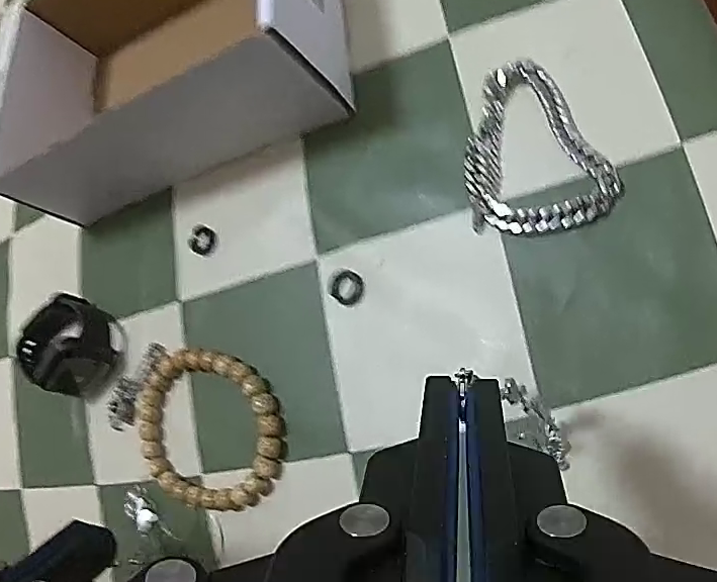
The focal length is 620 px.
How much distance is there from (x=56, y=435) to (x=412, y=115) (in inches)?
10.18

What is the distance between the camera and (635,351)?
0.656 feet

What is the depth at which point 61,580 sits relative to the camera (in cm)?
20.2

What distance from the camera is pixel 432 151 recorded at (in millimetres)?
248

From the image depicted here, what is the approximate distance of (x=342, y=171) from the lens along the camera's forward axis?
0.869ft

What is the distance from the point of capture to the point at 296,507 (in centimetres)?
24.6

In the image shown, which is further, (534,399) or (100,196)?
(100,196)

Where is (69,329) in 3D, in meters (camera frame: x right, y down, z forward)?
(-0.153, 0.023, 0.304)

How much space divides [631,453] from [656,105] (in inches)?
5.13

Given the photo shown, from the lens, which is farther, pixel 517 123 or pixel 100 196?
pixel 100 196

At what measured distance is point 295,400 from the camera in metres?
0.255

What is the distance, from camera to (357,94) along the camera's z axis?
0.884 feet

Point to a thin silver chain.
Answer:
[547,424]

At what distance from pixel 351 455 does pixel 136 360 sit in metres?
0.126

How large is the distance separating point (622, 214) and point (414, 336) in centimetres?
9.0

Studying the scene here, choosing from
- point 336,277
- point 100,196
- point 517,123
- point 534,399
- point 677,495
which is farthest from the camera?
point 100,196

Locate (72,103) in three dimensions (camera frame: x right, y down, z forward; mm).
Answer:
(-177, -107, 338)

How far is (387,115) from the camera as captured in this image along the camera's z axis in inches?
10.24
